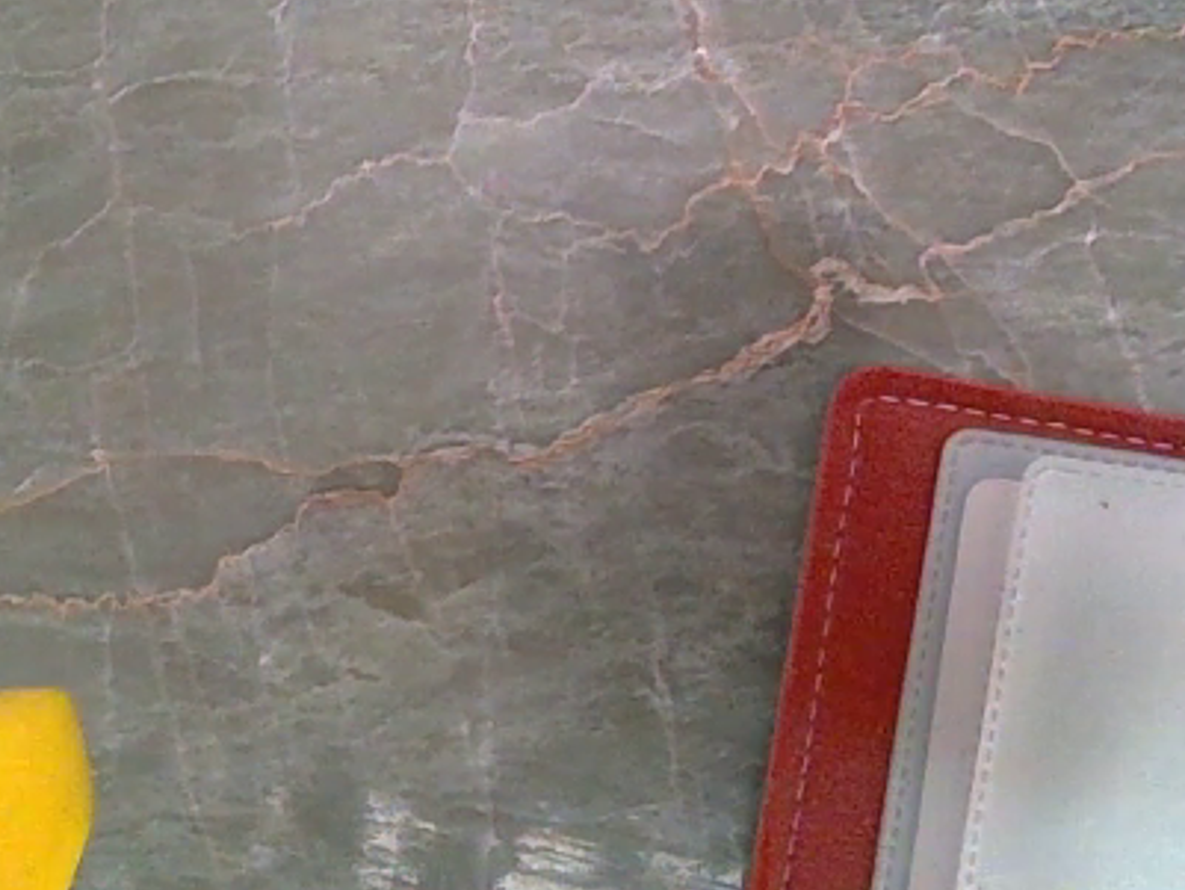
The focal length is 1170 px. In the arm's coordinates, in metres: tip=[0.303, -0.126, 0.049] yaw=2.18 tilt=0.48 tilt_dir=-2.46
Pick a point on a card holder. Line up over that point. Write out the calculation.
Card holder: pixel (843, 699)
Where the gripper would land: (667, 600)
Error right in the picture ≈ 0.020 m
Error up in the picture ≈ -0.010 m
Picture right, in the arm's axes = (cos(yaw), sin(yaw)) = (cos(2.18), sin(2.18)) = (-0.572, 0.820)
Picture up, in the arm's axes = (-sin(yaw), cos(yaw)) = (-0.820, -0.572)
Move = error right · picture right + error up · picture up = 0.020 · (-0.572, 0.820) + (-0.010) · (-0.820, -0.572) = (-0.003, 0.022) m
New position = tip + move = (0.303, -0.126) + (-0.003, 0.022) = (0.300, -0.104) m
Distance to move = √((-0.003)² + 0.022²) = 0.022 m
Already lined up (within 0.02 m)? 0.022 ≥ 0.02, so no
